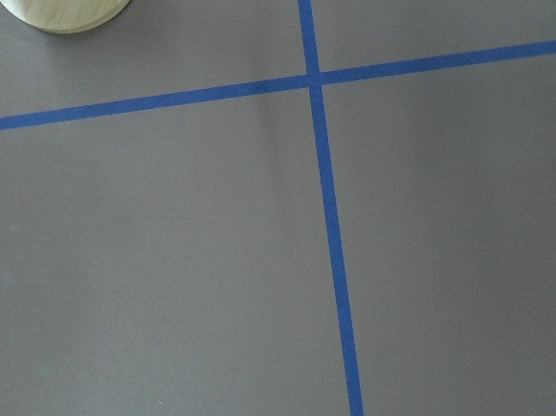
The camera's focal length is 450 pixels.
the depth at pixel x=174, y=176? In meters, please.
approx. 0.347 m
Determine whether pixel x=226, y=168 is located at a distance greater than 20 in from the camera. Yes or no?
no
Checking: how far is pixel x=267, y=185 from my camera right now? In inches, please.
approx. 13.4 in
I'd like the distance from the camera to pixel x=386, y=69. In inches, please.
approx. 13.1 in
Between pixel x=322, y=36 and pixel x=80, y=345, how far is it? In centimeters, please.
approx. 30.5 cm
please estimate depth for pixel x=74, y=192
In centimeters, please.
approx. 35.2 cm
